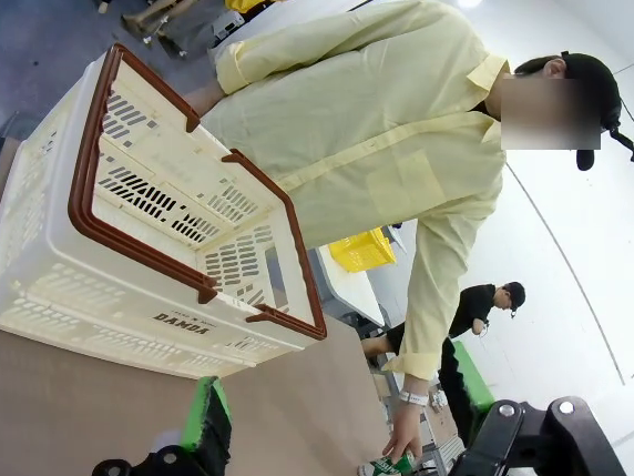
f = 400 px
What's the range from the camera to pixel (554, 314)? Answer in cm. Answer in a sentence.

Measured from the camera, pixel (554, 314) is 364.6 cm away.

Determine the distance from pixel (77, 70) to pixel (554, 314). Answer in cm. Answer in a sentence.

Pixel (554, 314) lies at a distance from pixel (77, 70) of about 460.8 cm.

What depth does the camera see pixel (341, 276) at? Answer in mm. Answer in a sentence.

Pixel (341, 276) lies at roughly 1521 mm from the camera.

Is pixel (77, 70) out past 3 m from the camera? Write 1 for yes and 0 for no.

0

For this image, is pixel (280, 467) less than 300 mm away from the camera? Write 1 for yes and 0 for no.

0

